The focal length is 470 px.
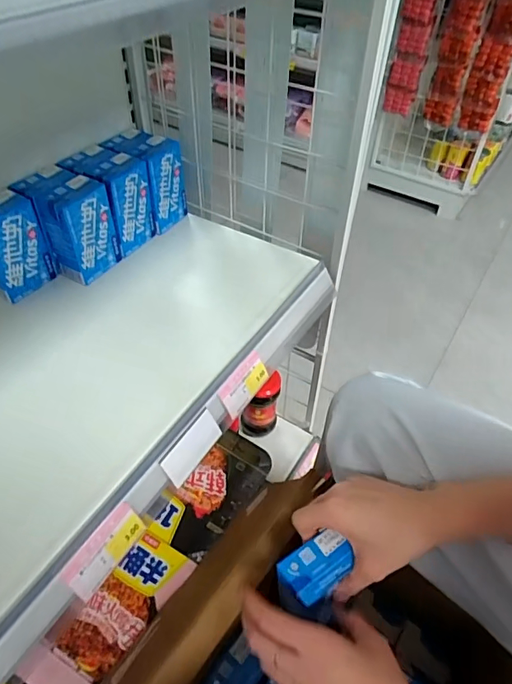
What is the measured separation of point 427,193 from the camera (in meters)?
1.606

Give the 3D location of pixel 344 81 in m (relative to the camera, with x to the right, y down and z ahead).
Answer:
(0.097, -0.283, 0.514)

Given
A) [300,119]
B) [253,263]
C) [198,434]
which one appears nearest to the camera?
[198,434]

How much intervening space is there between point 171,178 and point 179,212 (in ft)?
0.169

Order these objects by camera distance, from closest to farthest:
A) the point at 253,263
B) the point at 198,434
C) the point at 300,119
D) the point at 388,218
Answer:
the point at 198,434 < the point at 300,119 < the point at 253,263 < the point at 388,218

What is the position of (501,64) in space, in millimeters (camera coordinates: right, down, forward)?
(667, -752, 1278)

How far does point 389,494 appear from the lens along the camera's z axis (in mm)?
378

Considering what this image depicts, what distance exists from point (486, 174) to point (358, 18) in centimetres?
141.5

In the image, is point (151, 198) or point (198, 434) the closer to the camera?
point (198, 434)

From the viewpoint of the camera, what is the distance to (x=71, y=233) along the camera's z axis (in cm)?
52.0

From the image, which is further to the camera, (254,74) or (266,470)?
(266,470)

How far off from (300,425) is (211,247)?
39.7cm

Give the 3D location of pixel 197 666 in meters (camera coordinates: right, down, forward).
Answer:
(-0.050, 0.278, 0.404)

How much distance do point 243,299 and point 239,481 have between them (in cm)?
23.7

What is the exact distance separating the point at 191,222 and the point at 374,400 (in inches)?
15.00

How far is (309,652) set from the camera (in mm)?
329

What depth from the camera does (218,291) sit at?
0.598m

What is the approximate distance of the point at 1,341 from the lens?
0.498m

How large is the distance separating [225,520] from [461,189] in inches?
55.20

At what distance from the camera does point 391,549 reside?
0.359 meters

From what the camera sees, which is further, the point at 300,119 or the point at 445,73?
the point at 445,73

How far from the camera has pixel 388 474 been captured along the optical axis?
0.415 m

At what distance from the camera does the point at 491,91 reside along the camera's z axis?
1319mm
